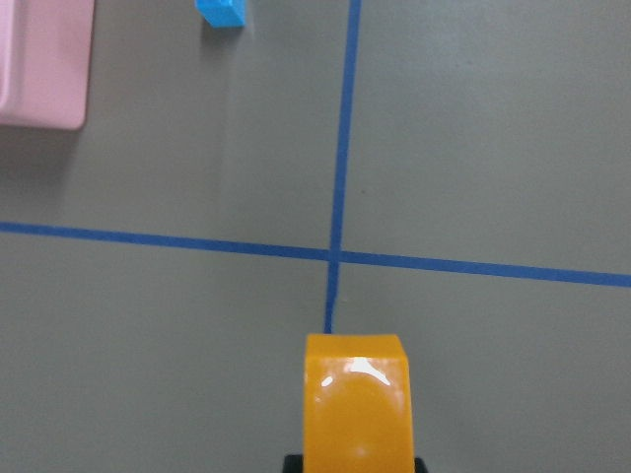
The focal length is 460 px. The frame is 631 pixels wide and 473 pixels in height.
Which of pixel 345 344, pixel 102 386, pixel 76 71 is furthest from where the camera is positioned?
pixel 102 386

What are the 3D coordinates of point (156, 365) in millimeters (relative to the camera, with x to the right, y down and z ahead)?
(-149, 121, 423)

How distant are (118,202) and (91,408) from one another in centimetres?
19.8

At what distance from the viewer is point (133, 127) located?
0.423m

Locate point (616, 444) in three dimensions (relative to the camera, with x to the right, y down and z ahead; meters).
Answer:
(0.243, 0.170, 0.367)

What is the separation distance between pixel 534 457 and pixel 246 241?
0.303 meters

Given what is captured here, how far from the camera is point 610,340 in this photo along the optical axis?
1.204 ft

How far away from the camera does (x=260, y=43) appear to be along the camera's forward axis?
1.330ft

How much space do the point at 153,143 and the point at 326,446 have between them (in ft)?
1.162

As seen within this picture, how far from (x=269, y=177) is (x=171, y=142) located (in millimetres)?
99

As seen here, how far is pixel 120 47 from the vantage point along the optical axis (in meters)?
0.424

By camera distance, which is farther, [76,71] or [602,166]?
[76,71]

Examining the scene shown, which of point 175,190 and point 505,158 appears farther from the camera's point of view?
point 175,190

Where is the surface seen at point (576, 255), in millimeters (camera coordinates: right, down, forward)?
(211, 17, 370)

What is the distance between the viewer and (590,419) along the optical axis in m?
0.370

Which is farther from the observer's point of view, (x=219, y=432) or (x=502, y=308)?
(x=219, y=432)

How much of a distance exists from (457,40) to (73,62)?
1.068 ft

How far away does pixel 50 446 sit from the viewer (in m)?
0.440

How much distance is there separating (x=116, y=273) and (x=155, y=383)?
0.358 feet

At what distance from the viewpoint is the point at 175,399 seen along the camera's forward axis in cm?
42.0

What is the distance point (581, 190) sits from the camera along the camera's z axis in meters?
0.369

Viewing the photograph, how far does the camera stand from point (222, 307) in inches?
16.26

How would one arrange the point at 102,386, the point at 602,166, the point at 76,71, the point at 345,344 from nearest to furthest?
1. the point at 345,344
2. the point at 602,166
3. the point at 76,71
4. the point at 102,386
